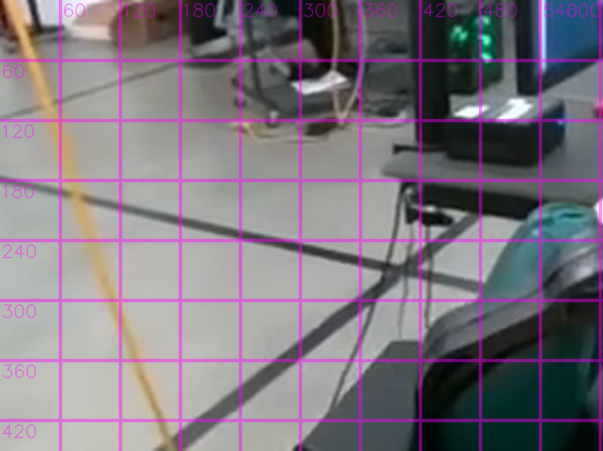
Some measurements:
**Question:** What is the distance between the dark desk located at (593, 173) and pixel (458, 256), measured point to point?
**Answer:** 234 centimeters

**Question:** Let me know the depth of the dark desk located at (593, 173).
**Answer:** 94 centimeters

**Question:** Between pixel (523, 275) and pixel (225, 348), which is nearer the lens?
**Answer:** Pixel (523, 275)

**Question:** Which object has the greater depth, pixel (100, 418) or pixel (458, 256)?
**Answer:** Pixel (458, 256)

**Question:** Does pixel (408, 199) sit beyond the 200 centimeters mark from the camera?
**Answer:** No

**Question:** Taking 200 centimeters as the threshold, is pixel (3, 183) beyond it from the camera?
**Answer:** Yes

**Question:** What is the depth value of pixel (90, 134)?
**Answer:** 542 centimeters

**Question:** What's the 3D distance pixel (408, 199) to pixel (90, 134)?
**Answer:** 462 centimeters

